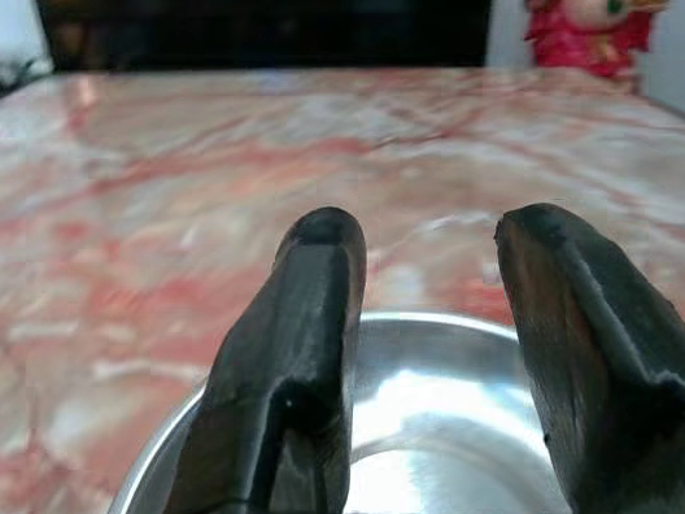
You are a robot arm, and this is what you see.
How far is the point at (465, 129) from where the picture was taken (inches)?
21.5
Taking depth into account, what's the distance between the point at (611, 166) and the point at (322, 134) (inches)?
11.0
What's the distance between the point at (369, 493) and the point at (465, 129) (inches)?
17.1
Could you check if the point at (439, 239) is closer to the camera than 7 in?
no
